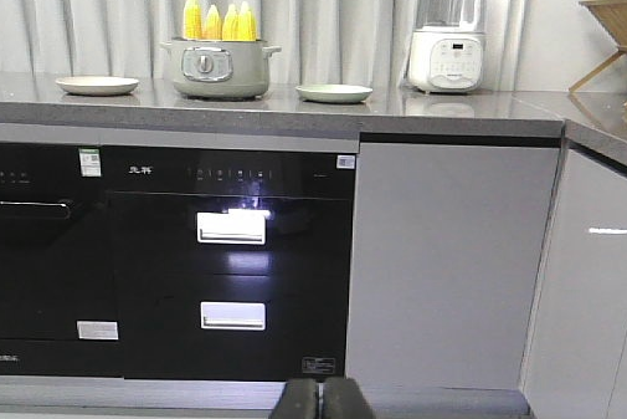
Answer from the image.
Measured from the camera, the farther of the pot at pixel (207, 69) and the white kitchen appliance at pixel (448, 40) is the white kitchen appliance.
